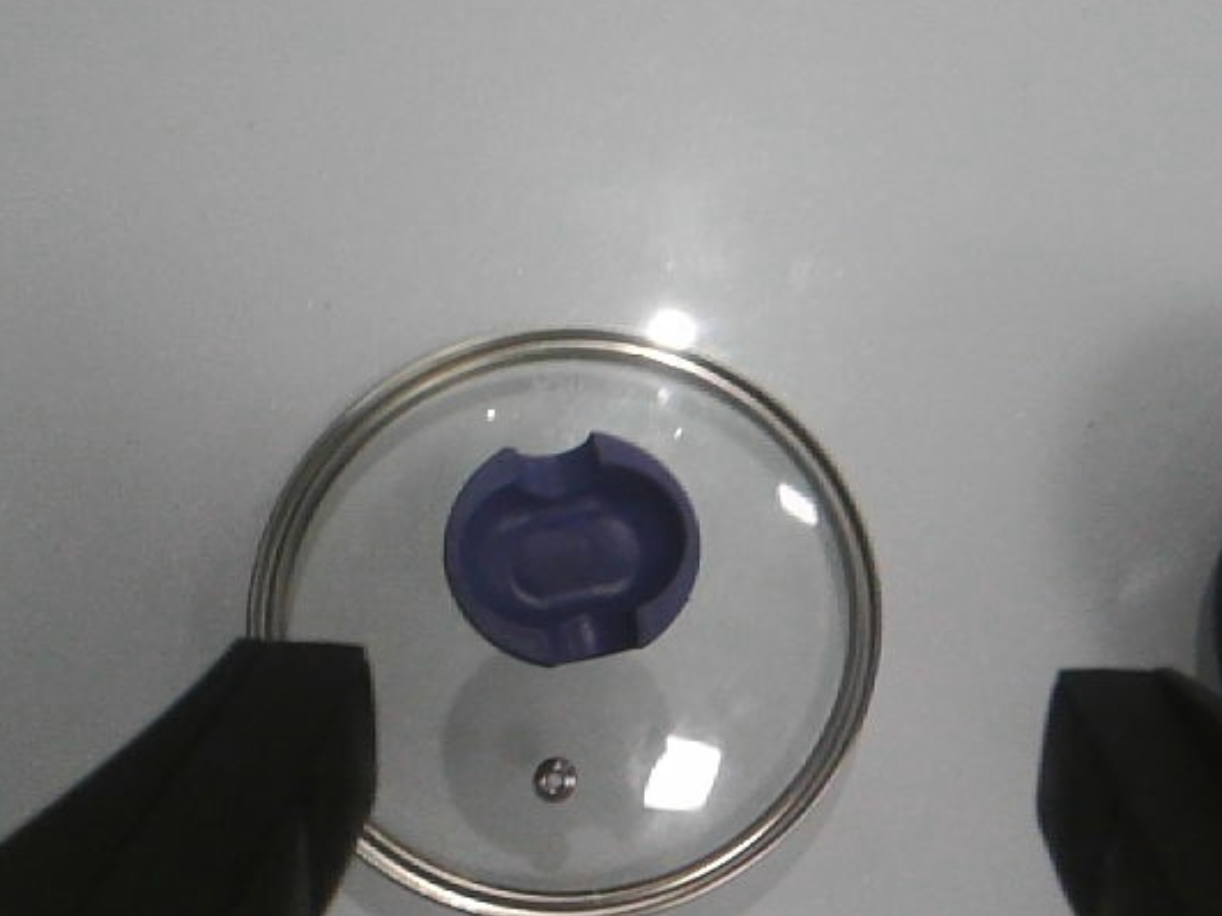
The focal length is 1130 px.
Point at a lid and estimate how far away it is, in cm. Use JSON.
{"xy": [592, 555], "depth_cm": 27.9}
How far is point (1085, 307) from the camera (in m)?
0.37
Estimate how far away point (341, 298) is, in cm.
35.1
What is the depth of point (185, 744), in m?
0.10
